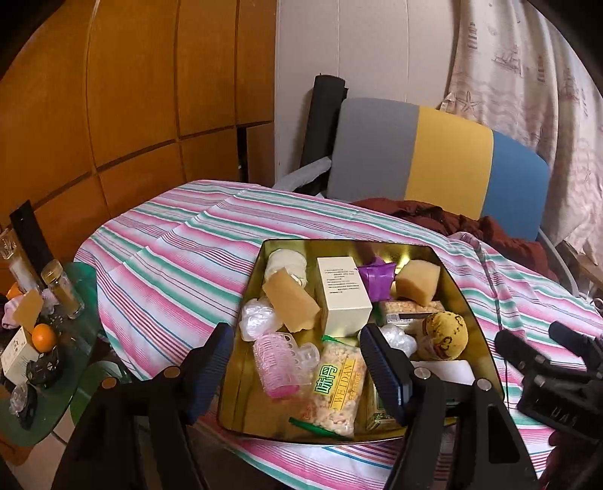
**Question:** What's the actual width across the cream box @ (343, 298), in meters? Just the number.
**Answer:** 0.049

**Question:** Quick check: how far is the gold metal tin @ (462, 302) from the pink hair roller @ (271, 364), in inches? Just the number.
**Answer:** 9.7

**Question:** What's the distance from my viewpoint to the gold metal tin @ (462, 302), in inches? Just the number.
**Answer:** 9.5

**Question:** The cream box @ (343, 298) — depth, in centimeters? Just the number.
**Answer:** 24.8

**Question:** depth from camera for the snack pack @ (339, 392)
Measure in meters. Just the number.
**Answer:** 0.184

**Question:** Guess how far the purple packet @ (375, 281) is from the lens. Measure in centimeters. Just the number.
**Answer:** 28.0

